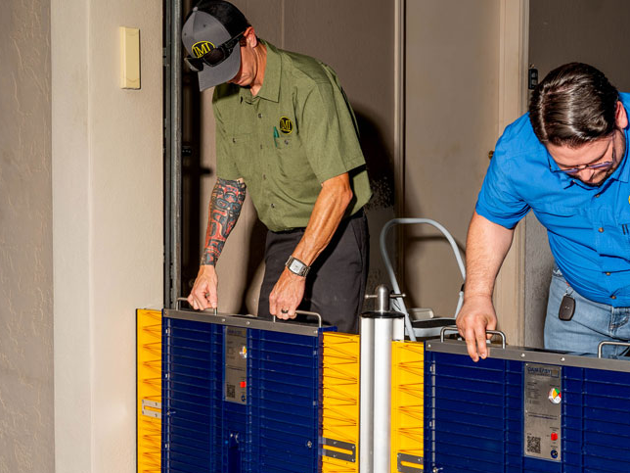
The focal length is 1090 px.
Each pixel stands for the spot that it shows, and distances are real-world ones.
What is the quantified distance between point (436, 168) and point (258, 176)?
7.84 ft

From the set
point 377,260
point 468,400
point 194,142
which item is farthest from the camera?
point 377,260

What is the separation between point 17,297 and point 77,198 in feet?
2.11

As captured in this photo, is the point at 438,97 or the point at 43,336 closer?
the point at 43,336

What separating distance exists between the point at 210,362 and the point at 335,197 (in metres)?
0.64

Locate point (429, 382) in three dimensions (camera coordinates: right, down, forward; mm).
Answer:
(290, 367, 2708)

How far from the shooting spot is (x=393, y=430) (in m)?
2.81

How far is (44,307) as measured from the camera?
3892 mm

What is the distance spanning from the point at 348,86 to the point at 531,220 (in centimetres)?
161

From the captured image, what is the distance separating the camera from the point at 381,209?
17.5 ft

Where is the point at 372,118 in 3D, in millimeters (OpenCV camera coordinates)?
(282, -569, 5300)

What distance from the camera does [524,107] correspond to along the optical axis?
609 cm

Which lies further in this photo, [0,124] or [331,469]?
[0,124]

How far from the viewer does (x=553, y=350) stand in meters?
2.80

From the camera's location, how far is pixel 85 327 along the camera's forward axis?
3.59 meters

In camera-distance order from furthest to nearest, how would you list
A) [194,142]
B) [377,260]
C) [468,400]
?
[377,260] → [194,142] → [468,400]

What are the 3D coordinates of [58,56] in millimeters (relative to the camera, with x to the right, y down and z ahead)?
(-834, -586, 3668)

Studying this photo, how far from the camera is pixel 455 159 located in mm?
5888

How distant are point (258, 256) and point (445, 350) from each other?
6.95 feet

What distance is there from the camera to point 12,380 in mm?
4079

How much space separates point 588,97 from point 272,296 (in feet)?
4.23

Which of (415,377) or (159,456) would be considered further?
(159,456)

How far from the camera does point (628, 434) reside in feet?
7.46
